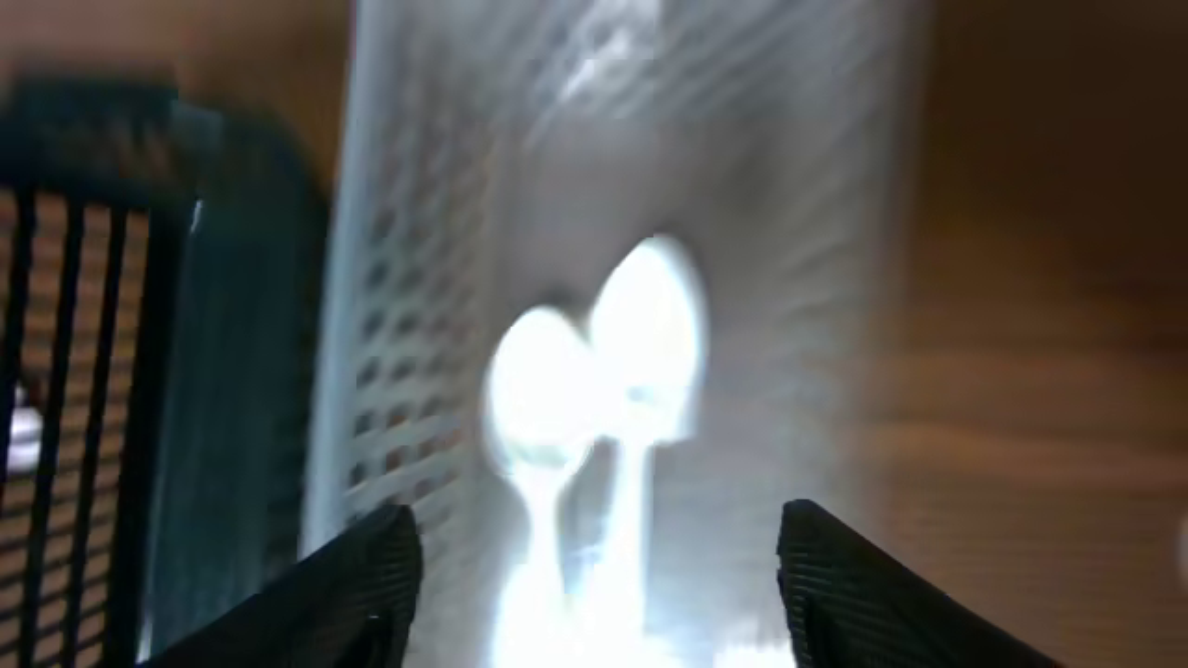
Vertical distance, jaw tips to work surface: 13 cm.
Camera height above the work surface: 22 cm.
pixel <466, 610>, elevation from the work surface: 0 cm.
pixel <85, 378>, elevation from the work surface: 4 cm.
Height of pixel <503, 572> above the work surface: 0 cm.
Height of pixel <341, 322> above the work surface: 8 cm.
